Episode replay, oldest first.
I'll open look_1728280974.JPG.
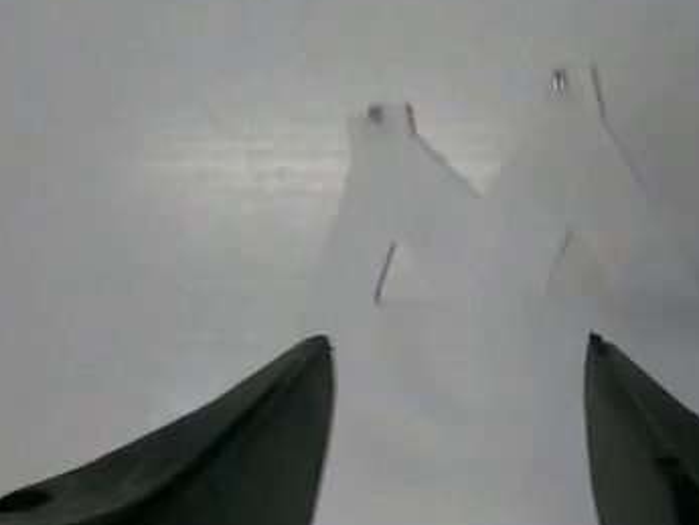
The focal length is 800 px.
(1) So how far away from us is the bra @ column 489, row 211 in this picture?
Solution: Close to 221 mm.
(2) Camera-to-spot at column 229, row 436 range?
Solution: 99 mm, roughly.
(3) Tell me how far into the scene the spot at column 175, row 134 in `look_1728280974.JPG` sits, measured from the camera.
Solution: Maybe 252 mm.
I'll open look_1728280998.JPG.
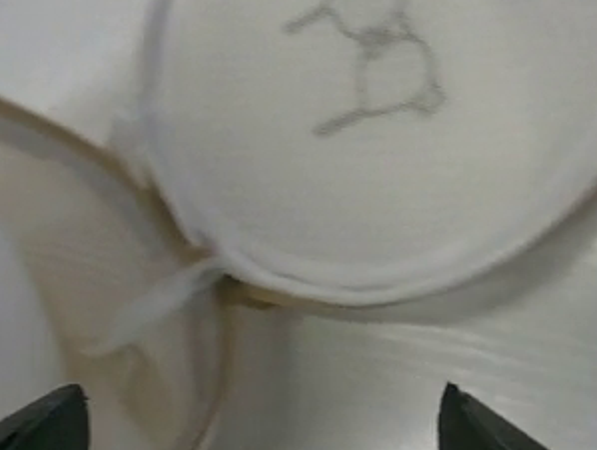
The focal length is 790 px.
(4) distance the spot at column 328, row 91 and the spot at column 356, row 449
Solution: roughly 109 mm
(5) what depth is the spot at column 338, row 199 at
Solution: The camera is 237 mm from the spot at column 338, row 199.
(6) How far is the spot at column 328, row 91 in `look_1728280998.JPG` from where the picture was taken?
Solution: Roughly 246 mm from the viewpoint.
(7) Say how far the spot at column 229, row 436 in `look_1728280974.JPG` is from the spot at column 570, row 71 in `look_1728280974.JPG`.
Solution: They're about 151 mm apart.
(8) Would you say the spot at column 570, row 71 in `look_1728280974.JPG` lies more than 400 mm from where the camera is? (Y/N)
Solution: N
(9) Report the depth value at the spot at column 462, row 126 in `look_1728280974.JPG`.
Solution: I'd say 221 mm.
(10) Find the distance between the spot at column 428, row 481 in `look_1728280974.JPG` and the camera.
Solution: I'd estimate 235 mm.
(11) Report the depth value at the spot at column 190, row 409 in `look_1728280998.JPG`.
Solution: Its depth is about 234 mm.
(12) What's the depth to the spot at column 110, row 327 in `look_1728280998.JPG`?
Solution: Estimated at 231 mm.
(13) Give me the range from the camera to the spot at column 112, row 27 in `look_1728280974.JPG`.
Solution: It's about 256 mm away.
